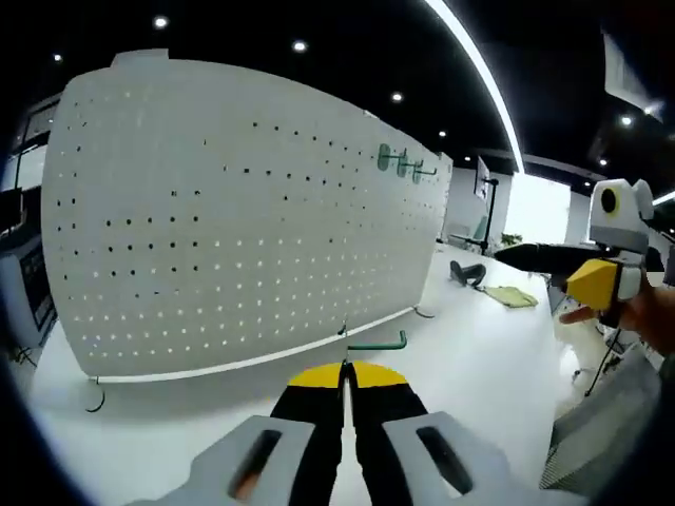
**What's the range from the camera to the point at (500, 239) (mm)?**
approximately 3362 mm

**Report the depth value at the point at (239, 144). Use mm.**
approximately 192 mm

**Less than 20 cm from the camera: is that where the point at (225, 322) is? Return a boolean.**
false

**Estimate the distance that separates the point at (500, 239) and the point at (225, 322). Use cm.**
approximately 438.5 cm

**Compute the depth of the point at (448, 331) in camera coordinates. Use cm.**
approximately 44.9 cm

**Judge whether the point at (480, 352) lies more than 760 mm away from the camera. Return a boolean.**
false

